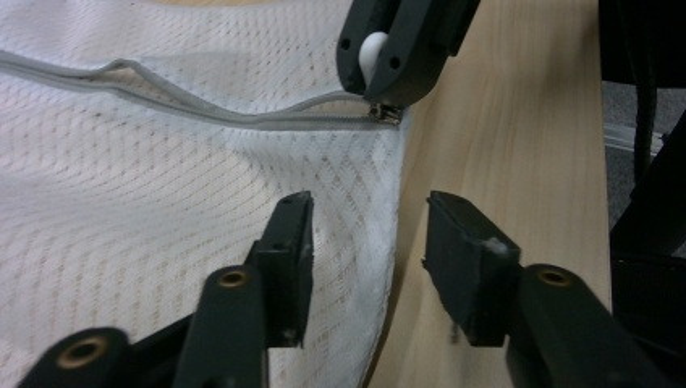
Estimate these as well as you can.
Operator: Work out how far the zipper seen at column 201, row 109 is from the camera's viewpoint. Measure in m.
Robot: About 0.164 m.
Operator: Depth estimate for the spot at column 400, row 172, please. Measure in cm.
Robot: About 13.3 cm.
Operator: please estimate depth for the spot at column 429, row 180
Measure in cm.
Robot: About 14.1 cm.
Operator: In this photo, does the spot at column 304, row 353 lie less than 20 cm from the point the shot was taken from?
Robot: Yes.
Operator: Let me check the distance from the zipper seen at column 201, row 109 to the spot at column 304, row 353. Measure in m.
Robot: About 0.120 m.
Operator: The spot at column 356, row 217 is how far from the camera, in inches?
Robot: About 5.0 in.
